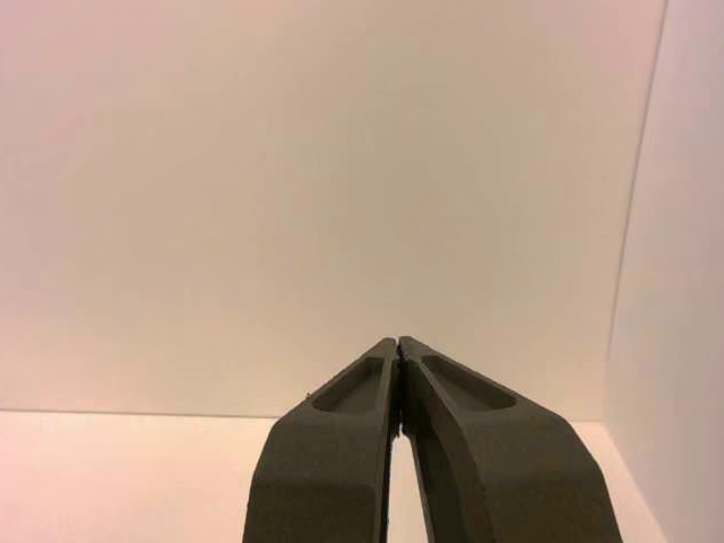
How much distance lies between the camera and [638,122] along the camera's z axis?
54.5cm

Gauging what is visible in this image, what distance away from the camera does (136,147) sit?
574 millimetres

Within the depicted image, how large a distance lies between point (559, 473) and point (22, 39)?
2.257 ft

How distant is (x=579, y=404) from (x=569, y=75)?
43.0 cm

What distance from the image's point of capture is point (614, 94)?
53.5cm

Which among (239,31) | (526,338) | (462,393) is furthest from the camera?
(526,338)

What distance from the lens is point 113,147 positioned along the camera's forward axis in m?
0.57

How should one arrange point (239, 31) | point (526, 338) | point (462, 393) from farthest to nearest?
point (526, 338) > point (239, 31) > point (462, 393)

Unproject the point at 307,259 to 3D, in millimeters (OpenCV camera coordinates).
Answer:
(-69, -15, 610)

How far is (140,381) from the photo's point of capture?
689mm

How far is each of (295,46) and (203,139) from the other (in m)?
0.15

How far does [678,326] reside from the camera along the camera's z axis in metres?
0.50

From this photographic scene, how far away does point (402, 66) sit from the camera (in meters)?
0.53

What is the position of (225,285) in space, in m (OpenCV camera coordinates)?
(-0.177, 0.019, 0.629)

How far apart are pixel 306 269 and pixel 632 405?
440 millimetres

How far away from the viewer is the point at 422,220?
587 millimetres

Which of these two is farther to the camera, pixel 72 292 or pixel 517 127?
pixel 72 292

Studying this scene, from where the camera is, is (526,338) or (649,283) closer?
(649,283)

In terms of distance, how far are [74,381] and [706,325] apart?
0.80 metres

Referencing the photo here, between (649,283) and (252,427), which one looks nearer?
(649,283)

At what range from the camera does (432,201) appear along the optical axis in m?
0.58

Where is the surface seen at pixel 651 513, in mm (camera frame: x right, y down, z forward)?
(333, 278, 543)

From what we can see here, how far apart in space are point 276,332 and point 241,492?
20.0 cm
